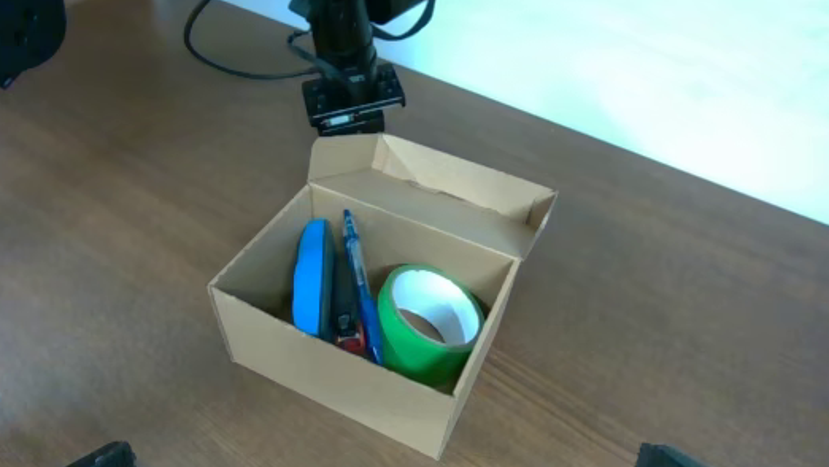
Query: How wide is the blue magnetic whiteboard duster seen at 316,251 from the gripper's point of view in inches?
Result: 1 in
Query: Quick one: depth of the blue magnetic whiteboard duster seen at 316,251 in inches?
Result: 17 in
Query: Find the depth of the green tape roll seen at 421,291. Measure in inches.
Result: 17 in
Query: How long would a straight line from the green tape roll seen at 421,291 to the blue magnetic whiteboard duster seen at 316,251 be in inches?
Result: 4 in
